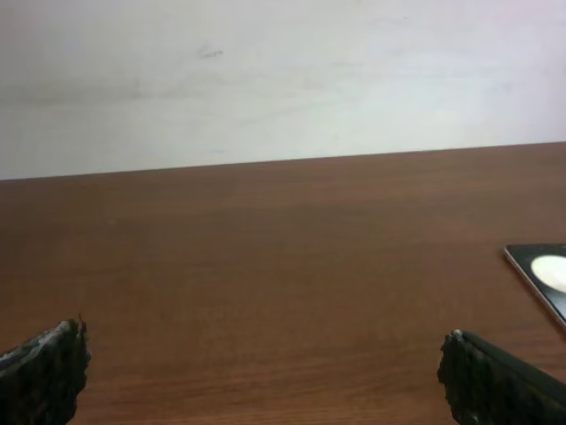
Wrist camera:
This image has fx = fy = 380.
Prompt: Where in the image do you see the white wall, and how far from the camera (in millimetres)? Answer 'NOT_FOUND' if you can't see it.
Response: <271, 83>, 563mm

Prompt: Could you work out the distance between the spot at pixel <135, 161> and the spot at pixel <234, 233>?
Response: 260mm

